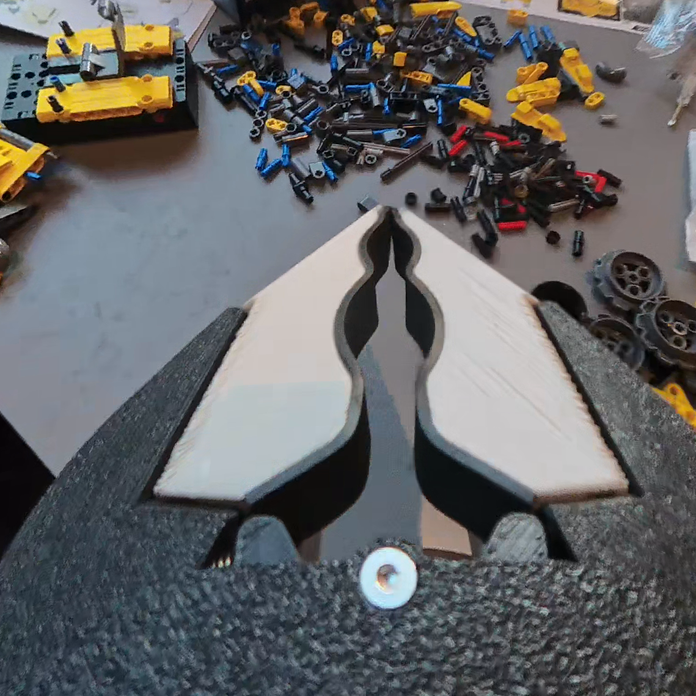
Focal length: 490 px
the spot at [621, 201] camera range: 28.3 cm
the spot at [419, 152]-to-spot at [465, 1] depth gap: 4.8 cm
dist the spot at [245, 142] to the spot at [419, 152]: 11.3 cm
